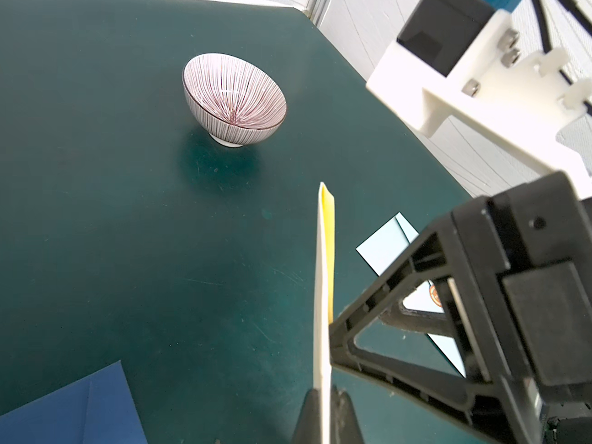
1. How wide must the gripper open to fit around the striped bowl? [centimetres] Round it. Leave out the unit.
11
